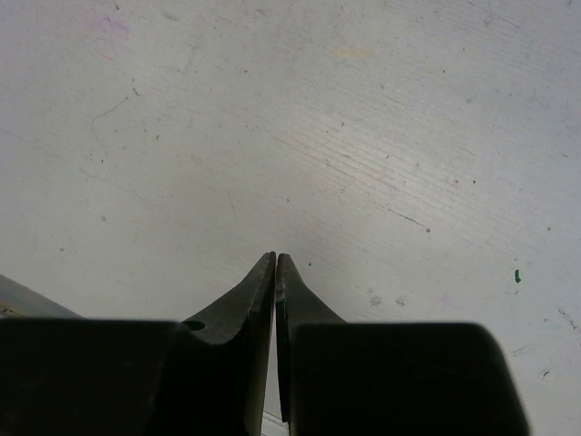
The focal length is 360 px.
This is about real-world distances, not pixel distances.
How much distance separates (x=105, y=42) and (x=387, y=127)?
19.3cm

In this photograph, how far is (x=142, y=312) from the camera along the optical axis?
23.9 centimetres

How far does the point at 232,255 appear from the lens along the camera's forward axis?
0.23 meters

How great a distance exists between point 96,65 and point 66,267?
13.8 centimetres

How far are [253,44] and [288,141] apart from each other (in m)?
0.07

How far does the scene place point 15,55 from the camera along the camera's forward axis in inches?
9.38

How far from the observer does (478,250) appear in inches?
8.67

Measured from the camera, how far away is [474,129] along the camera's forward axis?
0.714 feet

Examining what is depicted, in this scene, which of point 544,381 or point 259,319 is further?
point 544,381

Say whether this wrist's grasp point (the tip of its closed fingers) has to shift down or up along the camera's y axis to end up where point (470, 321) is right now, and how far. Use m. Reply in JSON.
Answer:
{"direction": "down", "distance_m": 0.045}

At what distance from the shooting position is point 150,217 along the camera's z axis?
0.774ft

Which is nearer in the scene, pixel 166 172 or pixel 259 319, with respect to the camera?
pixel 259 319

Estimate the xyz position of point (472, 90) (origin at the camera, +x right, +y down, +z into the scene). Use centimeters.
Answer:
(11.2, -8.2, 21.7)

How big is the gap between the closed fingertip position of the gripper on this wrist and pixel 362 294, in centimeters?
9.8

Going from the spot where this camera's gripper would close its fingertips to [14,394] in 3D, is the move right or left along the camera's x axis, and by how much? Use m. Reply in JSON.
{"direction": "left", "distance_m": 0.017}

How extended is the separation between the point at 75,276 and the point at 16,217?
59 mm

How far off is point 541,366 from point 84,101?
0.34 meters

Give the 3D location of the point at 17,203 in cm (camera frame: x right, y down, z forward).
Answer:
(-18.9, -1.3, 24.3)

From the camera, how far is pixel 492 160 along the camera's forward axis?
0.22m

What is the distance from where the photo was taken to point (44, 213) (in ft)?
0.79

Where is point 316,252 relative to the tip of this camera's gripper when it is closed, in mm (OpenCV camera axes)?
(23, 2, 79)

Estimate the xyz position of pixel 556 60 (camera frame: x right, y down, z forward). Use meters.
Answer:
(0.160, -0.098, 0.212)

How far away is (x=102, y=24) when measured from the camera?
23.3 cm

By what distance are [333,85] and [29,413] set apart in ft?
0.74
